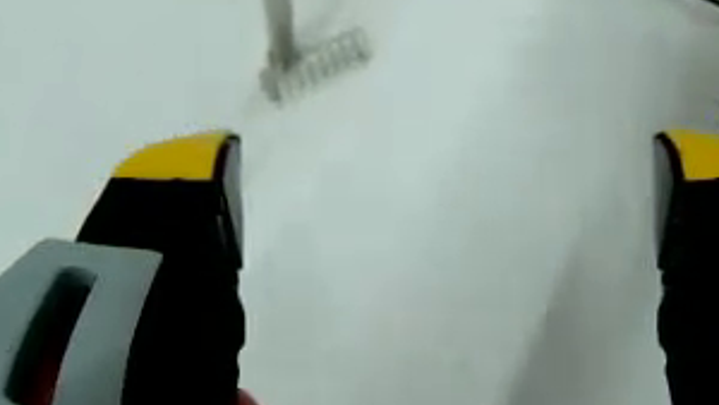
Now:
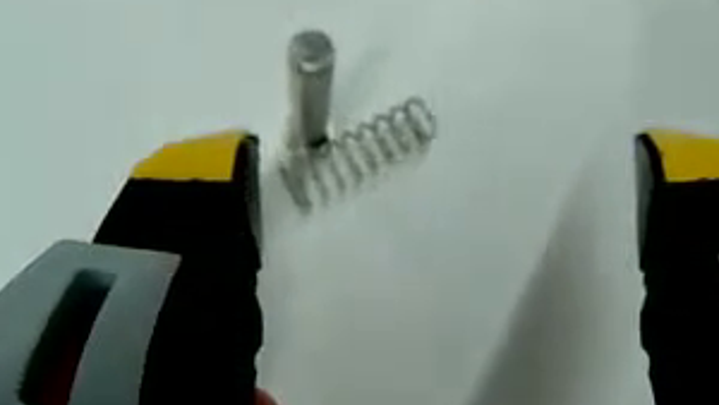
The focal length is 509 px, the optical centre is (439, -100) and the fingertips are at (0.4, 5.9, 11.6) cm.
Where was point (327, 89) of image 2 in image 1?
[289, 3]
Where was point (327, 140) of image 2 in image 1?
[296, 55]
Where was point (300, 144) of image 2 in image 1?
[276, 62]
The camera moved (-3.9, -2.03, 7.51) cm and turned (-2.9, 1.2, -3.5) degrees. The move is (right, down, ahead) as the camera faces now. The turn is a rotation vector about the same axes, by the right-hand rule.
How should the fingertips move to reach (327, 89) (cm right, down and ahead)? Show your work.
Same point in image 1: (289, 3)
Lens distortion: large, but it has little effect on this depth
With the camera's turn undone = (289, 3) rotated by (2.9, -1.2, 3.5) degrees = (273, -33)
Disparity in y = -33 − 89 = -122 px
Pixels from centre = -33 − (-100) = 67 px
Depth = (focal length × move down − pixels from centre × move ahead) ÷ disparity = (509 × (-2.03) − 67 × 7.51) ÷ (-122) = (-1033.27 − 503.17) ÷ (-122) = -1536.44 ÷ (-122) = 12.6 cm
Right of the camera ≈ -2.9 cm
Down from the camera ≈ 5.0 cm
Offset = (right, down, depth) − fingertips = (-2.9, 5.0, 12.6) − (0.4, 5.9, 11.6) = (-3.3, -0.9, 1.0) cm
Between the fingers? maybe
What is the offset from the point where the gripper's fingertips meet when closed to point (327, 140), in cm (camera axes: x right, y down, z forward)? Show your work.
Same point in image 1: (296, 55)
Lens distortion: too large to triangulate
Depth by eye ≈ 14.7 cm
Right of the camera ≈ -3.6 cm
Down from the camera ≈ 7.6 cm
Offset = (right, down, depth) − fingertips = (-3.6, 7.6, 14.7) − (0.4, 5.9, 11.6) = (-4.0, 1.7, 3.1) cm
Between the fingers? no
